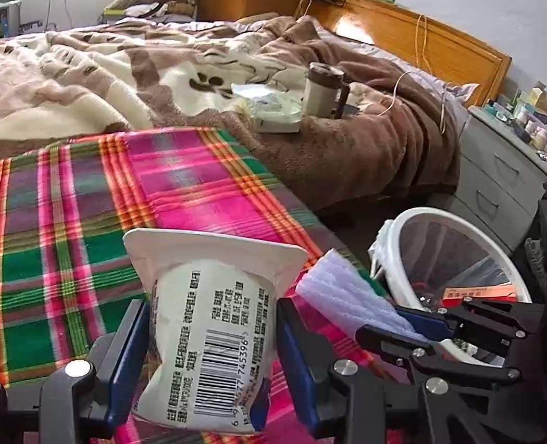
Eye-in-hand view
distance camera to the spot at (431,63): 124.8 centimeters
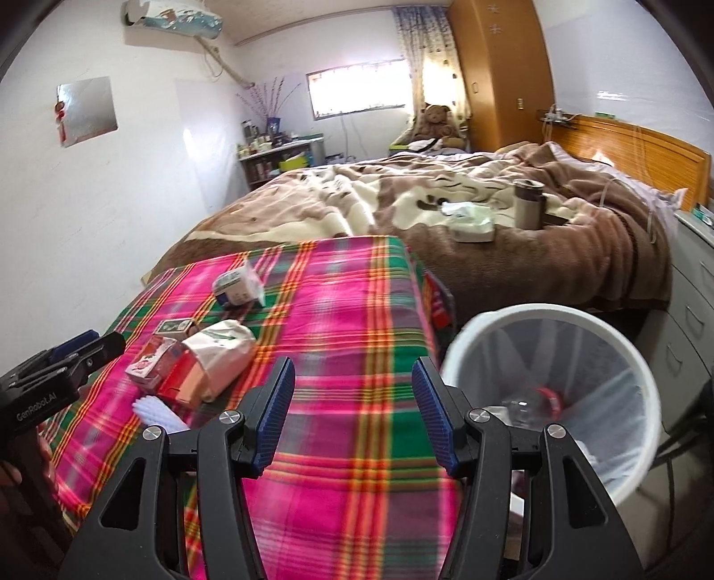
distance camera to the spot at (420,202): 75.9 centimeters
